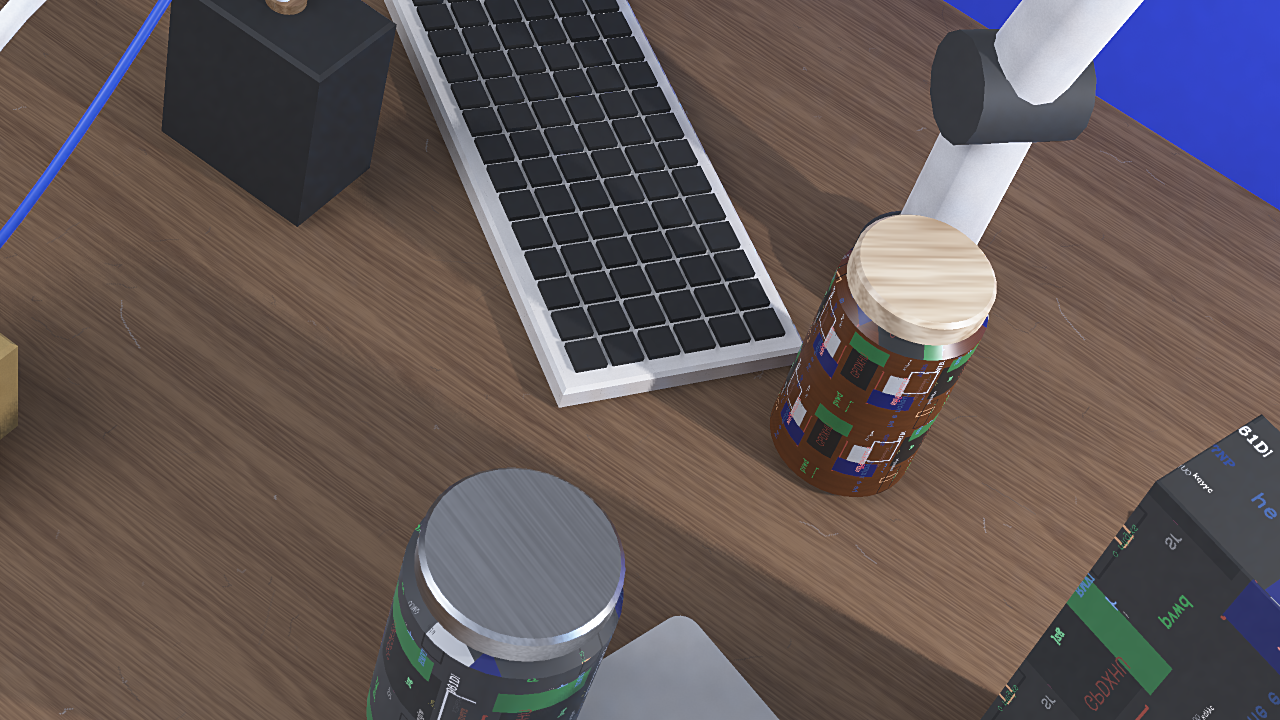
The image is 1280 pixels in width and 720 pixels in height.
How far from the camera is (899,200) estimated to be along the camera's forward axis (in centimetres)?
112.6

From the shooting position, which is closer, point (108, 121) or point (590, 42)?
point (108, 121)

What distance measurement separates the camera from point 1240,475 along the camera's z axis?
747 millimetres

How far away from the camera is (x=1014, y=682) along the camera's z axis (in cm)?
84.5

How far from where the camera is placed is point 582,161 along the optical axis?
3.500 feet

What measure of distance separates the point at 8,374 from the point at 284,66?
18.7 centimetres

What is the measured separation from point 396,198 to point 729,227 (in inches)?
6.58

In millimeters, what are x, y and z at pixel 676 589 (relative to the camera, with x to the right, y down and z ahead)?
(16, 103, 942)

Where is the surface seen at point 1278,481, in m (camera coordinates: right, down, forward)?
(0.227, 0.043, 0.750)

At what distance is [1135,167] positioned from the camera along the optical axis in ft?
3.891

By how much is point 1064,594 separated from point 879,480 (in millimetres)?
103

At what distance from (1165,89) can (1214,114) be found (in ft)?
0.101

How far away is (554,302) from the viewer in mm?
1005

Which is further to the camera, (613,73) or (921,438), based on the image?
(613,73)

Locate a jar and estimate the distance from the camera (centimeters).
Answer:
(501, 603), 76.0 centimeters

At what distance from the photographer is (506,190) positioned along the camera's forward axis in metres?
1.046

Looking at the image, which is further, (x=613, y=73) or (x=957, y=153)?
(x=613, y=73)

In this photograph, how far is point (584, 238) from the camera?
103.6 centimetres
